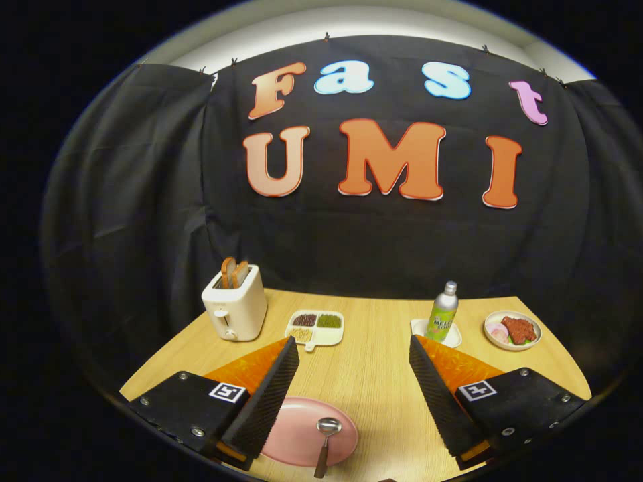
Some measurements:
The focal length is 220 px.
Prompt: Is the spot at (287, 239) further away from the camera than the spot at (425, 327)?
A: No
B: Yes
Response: B: Yes

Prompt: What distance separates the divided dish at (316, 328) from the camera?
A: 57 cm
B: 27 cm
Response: A: 57 cm

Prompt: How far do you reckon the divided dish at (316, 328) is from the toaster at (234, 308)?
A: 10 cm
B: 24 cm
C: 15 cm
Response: B: 24 cm

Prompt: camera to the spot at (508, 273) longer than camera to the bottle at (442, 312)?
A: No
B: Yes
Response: B: Yes

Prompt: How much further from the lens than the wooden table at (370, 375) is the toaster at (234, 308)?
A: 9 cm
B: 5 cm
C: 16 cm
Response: A: 9 cm

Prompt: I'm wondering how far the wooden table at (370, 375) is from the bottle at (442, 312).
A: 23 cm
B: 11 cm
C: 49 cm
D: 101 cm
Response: A: 23 cm

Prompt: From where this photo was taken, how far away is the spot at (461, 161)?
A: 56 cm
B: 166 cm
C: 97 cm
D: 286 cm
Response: A: 56 cm

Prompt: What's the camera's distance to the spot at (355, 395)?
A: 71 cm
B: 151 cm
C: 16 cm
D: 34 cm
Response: D: 34 cm

